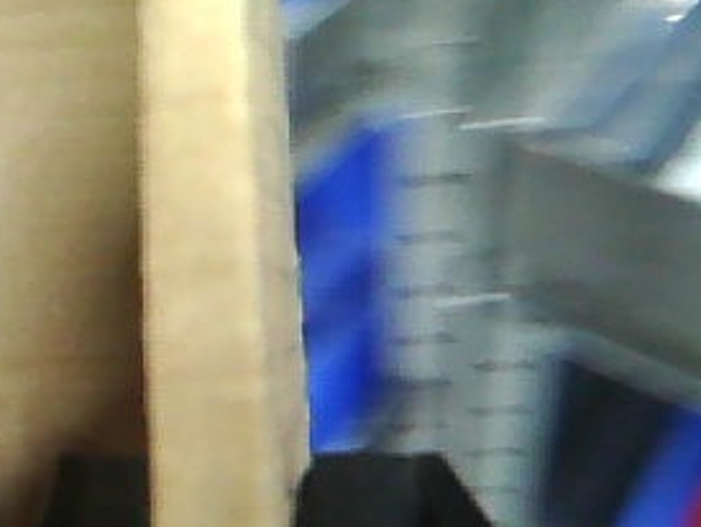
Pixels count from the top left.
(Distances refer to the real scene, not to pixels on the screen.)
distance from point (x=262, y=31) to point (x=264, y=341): 2.3 cm
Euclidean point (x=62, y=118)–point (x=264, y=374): 19.3 cm
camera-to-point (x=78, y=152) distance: 26.4 cm
